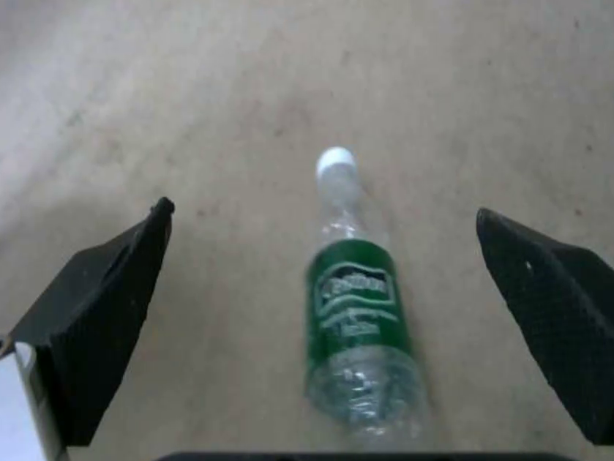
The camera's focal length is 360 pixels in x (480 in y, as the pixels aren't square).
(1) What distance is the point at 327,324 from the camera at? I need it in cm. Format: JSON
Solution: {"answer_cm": 19}
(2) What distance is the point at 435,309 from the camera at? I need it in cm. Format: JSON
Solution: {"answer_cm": 22}
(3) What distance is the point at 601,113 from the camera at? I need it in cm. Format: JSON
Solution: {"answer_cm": 26}
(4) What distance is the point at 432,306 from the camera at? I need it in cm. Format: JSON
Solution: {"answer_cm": 22}
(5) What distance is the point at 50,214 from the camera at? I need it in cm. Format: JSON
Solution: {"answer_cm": 36}
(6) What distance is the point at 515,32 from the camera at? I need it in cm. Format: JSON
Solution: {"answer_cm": 33}
